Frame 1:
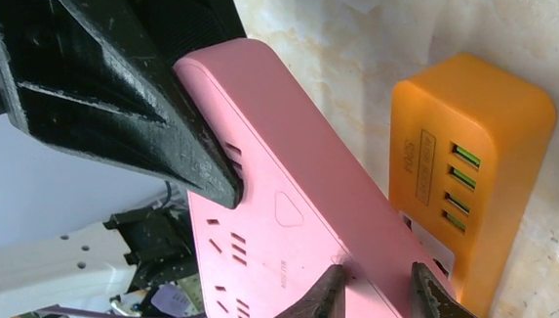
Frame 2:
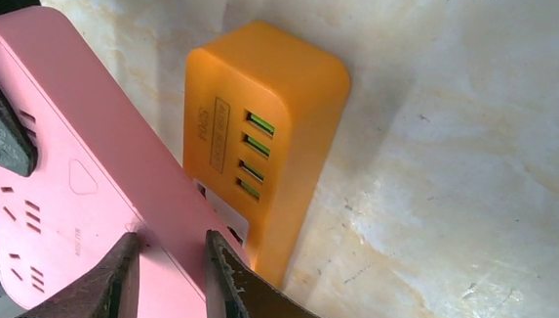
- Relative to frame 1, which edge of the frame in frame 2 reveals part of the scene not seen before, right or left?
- right
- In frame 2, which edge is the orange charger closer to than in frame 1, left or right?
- left
